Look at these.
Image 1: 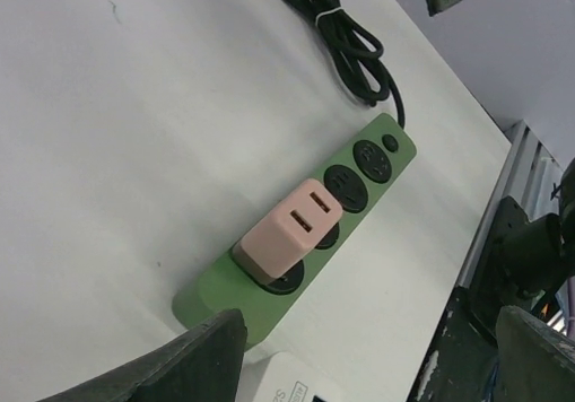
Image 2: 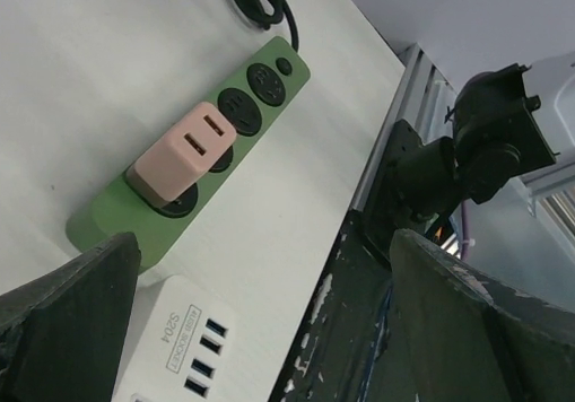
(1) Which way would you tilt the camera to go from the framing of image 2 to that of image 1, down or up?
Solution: Up
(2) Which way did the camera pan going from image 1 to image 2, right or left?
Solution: Right
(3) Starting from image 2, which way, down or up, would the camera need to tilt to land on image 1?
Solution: Up
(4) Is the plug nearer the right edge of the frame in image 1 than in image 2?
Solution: Yes
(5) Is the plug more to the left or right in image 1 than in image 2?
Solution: Right
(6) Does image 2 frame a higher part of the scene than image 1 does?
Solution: No
